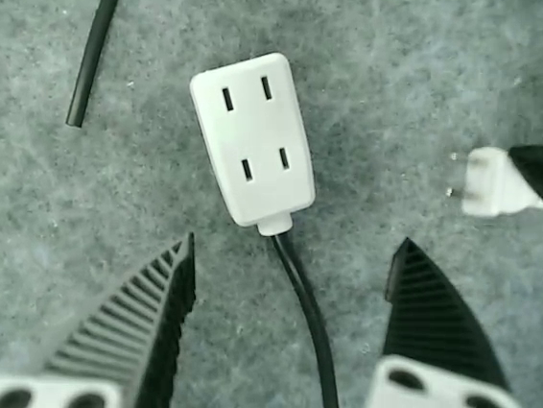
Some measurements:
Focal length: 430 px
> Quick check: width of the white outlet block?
1.2 in.
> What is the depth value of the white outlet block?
5.1 in.
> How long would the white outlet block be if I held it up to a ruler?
2.2 in.
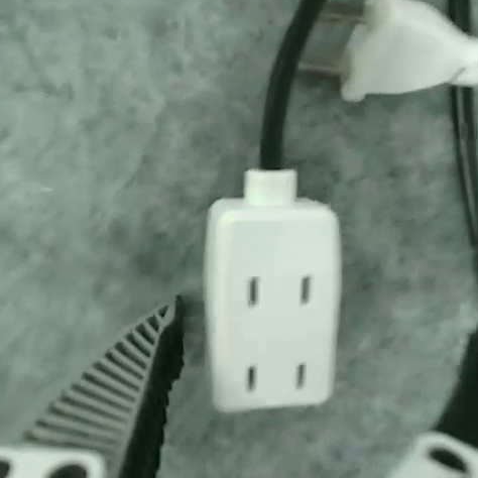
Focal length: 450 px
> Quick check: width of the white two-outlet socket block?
1.2 in.
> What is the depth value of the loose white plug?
4.2 in.
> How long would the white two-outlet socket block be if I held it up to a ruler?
2.2 in.
